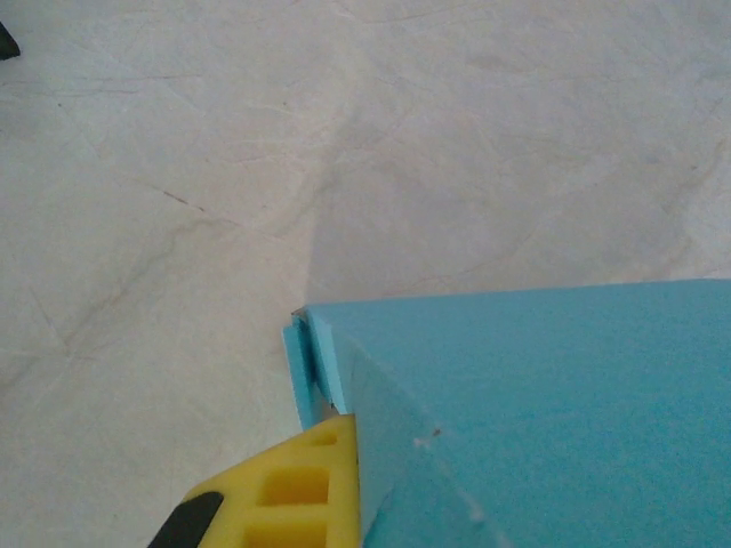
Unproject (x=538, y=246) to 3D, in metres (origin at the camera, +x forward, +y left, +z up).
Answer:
(0.227, -0.091, 0.015)

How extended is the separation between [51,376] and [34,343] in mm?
13

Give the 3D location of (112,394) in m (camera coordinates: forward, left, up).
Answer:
(0.151, 0.084, -0.040)

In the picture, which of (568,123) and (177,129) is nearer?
(177,129)

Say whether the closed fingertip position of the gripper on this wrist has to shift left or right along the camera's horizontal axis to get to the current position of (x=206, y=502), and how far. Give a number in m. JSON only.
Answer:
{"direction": "left", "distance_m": 0.022}

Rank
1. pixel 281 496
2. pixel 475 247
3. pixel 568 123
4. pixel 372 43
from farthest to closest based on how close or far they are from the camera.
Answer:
pixel 568 123 > pixel 372 43 > pixel 475 247 > pixel 281 496

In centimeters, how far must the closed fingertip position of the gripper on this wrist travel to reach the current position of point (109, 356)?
10.7

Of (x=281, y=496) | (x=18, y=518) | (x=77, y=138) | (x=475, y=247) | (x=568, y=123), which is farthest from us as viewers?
(x=568, y=123)

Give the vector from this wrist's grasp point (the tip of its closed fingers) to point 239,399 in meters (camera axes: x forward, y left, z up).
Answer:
(0.070, 0.044, -0.010)

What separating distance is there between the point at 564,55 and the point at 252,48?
7.73 inches

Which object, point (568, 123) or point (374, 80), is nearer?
point (374, 80)

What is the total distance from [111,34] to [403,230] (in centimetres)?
15.3

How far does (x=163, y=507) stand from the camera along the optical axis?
0.477 ft

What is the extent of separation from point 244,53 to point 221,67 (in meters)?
0.015

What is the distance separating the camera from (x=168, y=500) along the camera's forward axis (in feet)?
0.480

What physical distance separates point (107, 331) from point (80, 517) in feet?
0.193

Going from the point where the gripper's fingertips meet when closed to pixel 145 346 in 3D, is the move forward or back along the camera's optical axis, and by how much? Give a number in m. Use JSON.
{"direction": "forward", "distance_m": 0.066}

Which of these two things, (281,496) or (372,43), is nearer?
(281,496)

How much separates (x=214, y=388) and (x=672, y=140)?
0.312 meters

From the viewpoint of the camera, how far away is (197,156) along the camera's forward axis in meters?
0.187

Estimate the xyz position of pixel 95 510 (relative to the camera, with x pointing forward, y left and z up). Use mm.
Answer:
(140, 83, -74)

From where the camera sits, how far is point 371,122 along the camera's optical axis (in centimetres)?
21.9

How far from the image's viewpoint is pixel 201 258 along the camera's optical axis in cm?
17.4

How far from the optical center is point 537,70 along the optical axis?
26.9 centimetres

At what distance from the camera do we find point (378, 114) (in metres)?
0.222

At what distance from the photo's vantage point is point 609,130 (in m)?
0.271

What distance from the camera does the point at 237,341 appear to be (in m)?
0.169
